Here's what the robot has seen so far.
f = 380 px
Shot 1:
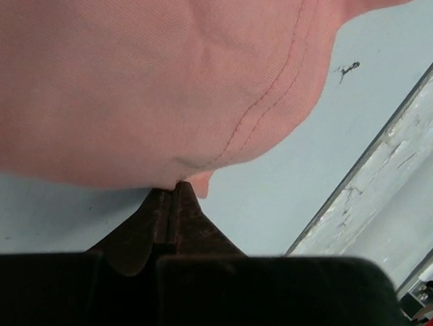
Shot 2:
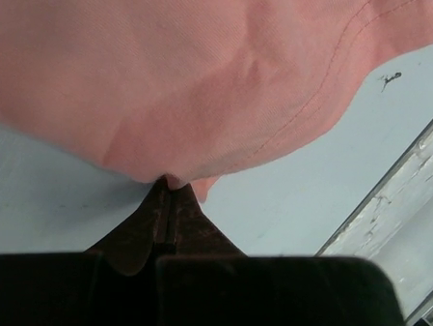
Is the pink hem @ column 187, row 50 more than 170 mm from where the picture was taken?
No
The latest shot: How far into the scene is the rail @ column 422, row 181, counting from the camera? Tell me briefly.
Around 284 mm.
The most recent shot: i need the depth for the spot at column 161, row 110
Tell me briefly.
Around 121 mm.
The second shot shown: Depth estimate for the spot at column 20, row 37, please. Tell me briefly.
Approximately 87 mm.
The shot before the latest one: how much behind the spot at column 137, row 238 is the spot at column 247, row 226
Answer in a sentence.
That's about 119 mm.
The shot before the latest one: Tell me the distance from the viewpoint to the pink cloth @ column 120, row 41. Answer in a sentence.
I'd say 90 mm.
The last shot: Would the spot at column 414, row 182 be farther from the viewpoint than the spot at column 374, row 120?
Yes
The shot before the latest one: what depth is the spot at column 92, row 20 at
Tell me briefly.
Close to 84 mm.
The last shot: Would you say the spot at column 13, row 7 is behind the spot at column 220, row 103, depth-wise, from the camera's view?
No
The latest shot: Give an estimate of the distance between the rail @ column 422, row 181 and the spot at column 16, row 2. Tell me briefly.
Best guess: 286 mm.
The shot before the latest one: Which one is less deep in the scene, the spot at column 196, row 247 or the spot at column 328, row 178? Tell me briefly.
The spot at column 196, row 247, I think.
